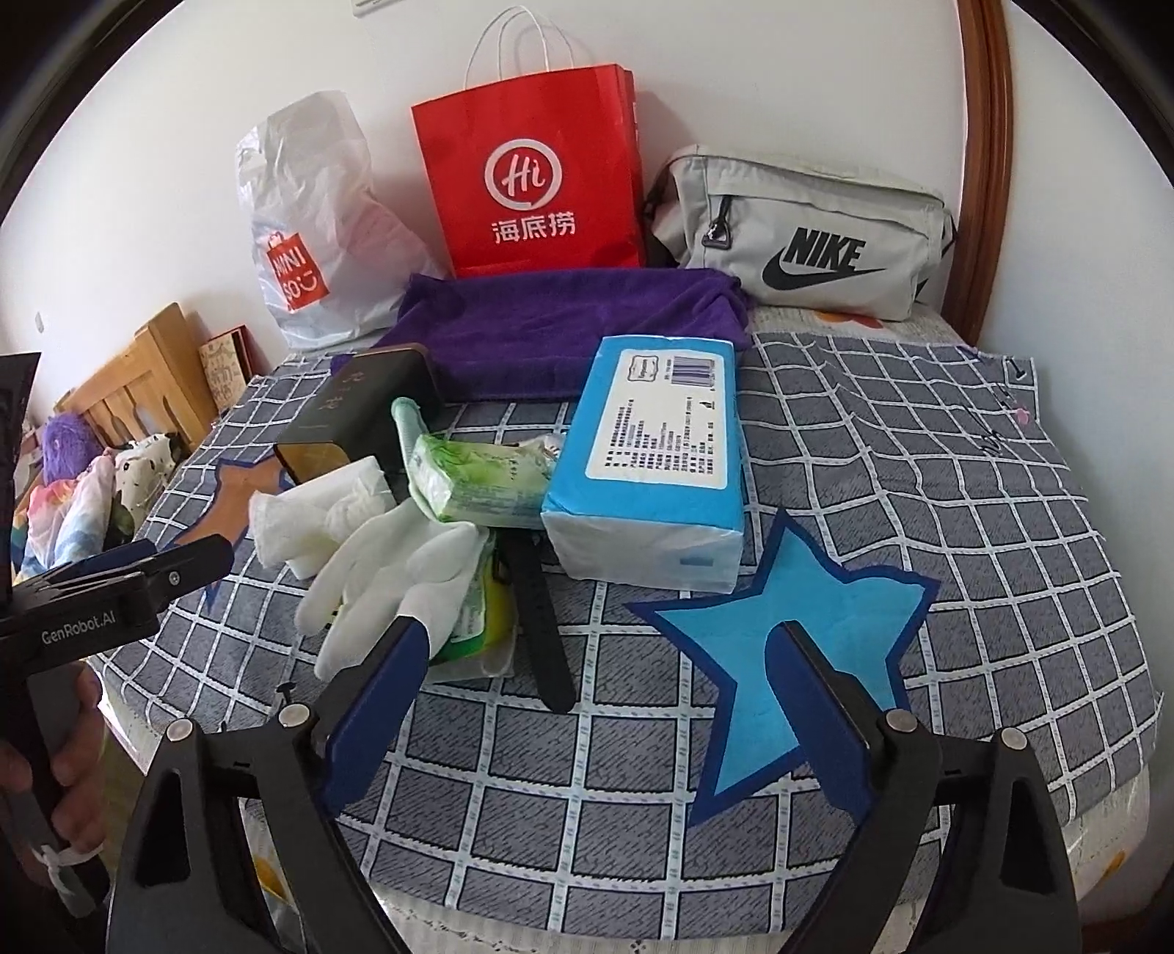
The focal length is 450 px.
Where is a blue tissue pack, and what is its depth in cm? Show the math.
Location: (642, 505)
Edges: (559, 457), (741, 467)
Span in the image = sqrt((741 - 559)^2 + (467 - 457)^2) = 182 px
Physical span: about 8.5 cm
Distance = focal length * physical span / span in the image = 450 * 8.5 / 182 = 21.0 cm
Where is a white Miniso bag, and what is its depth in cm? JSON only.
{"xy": [336, 260], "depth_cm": 38.5}
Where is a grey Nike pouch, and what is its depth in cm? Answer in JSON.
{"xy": [805, 233], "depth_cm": 37.2}
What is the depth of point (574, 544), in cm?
20.9
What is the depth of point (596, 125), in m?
0.338
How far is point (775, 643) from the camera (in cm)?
10.3
